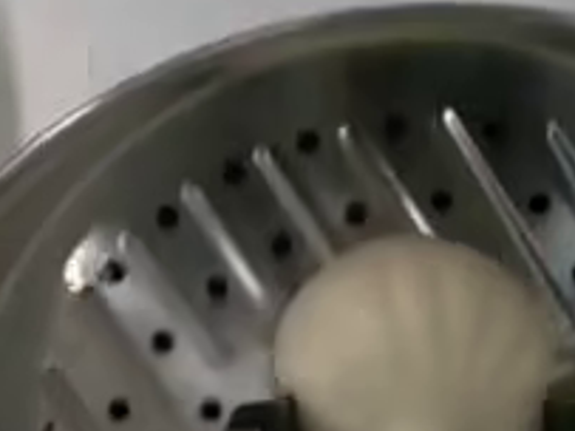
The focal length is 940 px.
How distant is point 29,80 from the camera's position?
16.38 inches

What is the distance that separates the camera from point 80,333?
28.1 cm

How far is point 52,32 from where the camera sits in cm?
41.2

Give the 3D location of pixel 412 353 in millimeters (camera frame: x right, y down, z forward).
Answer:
(30, 33, 223)

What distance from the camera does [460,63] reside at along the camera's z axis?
0.836 feet

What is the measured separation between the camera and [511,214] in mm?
264

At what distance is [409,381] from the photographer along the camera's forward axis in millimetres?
221

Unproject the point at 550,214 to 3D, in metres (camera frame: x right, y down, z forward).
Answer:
(0.076, 0.000, 0.264)

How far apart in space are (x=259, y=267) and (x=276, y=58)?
0.302ft

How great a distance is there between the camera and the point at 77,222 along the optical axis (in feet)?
0.879

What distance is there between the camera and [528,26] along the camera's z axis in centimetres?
18.5

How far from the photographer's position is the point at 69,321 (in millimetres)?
280

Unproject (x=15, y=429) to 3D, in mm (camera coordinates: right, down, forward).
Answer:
(-79, 63, 285)

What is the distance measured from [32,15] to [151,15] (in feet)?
0.166
